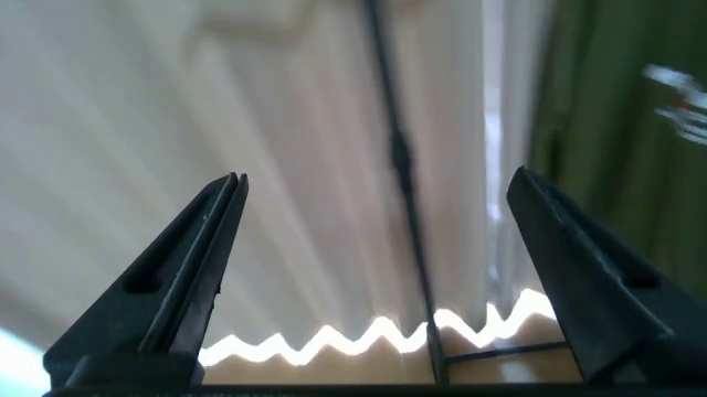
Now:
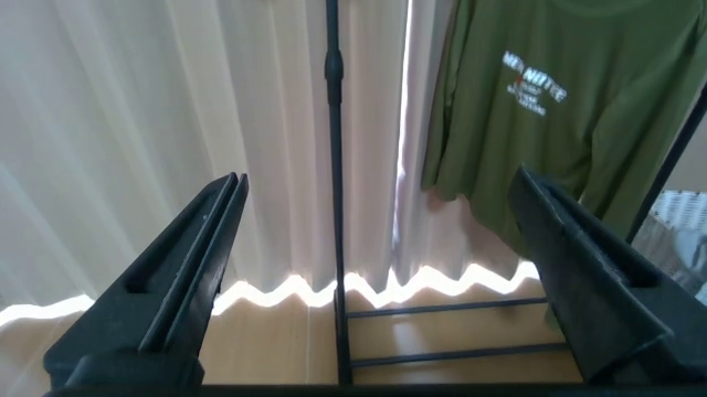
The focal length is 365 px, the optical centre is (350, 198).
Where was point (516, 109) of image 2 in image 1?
[677, 142]
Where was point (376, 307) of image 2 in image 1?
[478, 347]
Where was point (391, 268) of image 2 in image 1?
[490, 301]
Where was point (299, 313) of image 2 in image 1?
[392, 360]
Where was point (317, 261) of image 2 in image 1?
[402, 301]
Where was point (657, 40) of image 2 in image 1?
out of view
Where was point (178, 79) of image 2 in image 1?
[214, 160]
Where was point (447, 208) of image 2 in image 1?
hidden
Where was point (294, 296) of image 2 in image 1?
[382, 339]
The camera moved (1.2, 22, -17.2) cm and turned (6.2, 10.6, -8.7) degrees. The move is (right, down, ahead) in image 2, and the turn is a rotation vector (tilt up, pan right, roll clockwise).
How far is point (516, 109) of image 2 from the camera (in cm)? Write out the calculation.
In image 1: (677, 142)
Lens distortion: small
Without the rotation = (677, 142) rotated by (-6.2, -10.6, 8.7) degrees = (572, 225)
Parallax in y = 225 - 109 = 116 px
Pixels from centre = 225 - 198 = 27 px
Depth = (focal length * move down - pixels from centre * move ahead) / parallax = (365 * 22 - 27 * (-17.2)) / 116 = (8030 - (-464.4)) / 116 = 8494.4 / 116 = 73.2 cm
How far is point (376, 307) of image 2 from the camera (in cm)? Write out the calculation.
In image 1: (478, 347)
Lens distortion: small
Without the rotation = (478, 347) rotated by (-6.2, -10.6, 8.7) degrees = (384, 401)
Parallax in y = 401 - 307 = 94 px
Pixels from centre = 401 - 198 = 203 px
Depth = (focal length * move down - pixels from centre * move ahead) / parallax = (365 * 22 - 203 * (-17.2)) / 94 = (8030 - (-3491.6)) / 94 = 11521.6 / 94 = 122.6 cm
